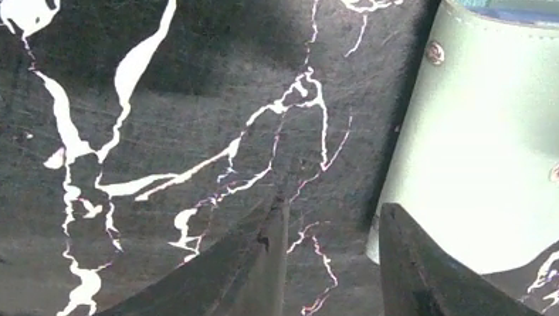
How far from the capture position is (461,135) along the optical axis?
0.571 feet

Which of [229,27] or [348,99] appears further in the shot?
[348,99]

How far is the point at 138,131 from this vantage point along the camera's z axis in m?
0.172

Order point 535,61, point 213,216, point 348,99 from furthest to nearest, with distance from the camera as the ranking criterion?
point 213,216 > point 348,99 > point 535,61

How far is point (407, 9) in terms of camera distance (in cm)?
16.1

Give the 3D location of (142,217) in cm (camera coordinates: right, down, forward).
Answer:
(-4.2, 1.8, 19.6)

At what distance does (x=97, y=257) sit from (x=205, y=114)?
2.60 inches

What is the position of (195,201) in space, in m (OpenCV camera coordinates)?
(-0.026, 0.014, 0.196)

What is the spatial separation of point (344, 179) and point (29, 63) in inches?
3.99

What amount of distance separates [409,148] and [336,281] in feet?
0.256

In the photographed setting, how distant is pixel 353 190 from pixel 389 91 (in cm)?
4.3

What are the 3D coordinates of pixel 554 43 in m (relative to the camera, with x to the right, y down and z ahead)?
(0.069, -0.029, 0.148)

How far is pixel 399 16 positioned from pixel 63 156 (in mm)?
99

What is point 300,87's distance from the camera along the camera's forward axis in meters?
0.173

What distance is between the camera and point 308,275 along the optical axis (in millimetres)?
238

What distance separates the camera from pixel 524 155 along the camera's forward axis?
0.179 meters

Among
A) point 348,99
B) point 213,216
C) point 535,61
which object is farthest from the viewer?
point 213,216

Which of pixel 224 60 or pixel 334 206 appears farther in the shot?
pixel 334 206

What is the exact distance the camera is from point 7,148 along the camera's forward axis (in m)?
0.167

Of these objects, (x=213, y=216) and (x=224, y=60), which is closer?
(x=224, y=60)

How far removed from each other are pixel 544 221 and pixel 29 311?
180 millimetres

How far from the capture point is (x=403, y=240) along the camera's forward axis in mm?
112

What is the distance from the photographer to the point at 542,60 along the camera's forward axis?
0.152m
